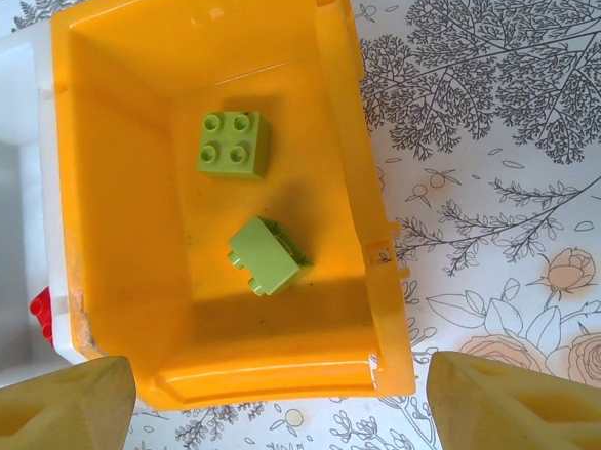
What two moves in the plane at right angles to the fingers would put the TCP in line with the orange bin at pixel <99, 180>, in inches?
Answer:
left by 3.0 / up by 0.6
From this vantage point, how far off is the orange bin at pixel <99, 180>, in inches? Number only.
Answer:
6.7
